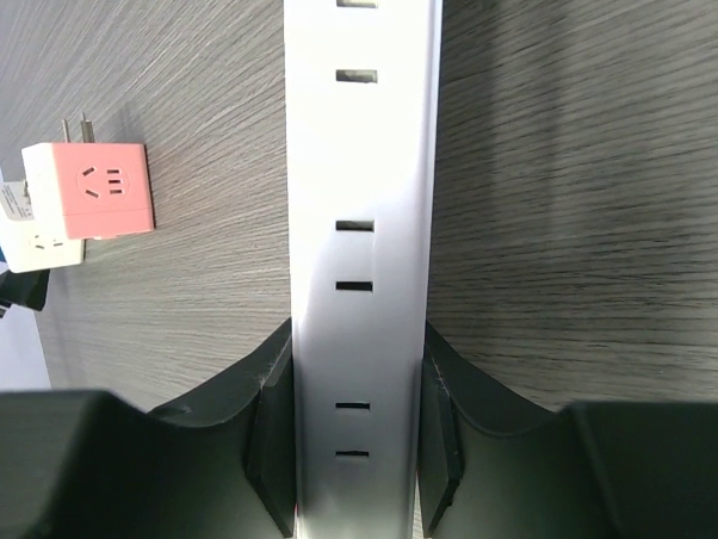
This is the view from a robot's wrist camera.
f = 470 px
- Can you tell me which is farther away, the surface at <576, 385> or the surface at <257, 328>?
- the surface at <257, 328>
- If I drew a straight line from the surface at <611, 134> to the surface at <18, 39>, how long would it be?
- 58.3 centimetres
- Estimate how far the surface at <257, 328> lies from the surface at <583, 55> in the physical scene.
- 19.8 centimetres
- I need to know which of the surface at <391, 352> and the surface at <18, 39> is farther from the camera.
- the surface at <18, 39>
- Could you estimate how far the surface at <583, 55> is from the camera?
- 11.9 centimetres
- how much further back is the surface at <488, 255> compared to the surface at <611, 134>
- 3.1 centimetres
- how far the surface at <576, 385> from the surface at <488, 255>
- 4.7 centimetres
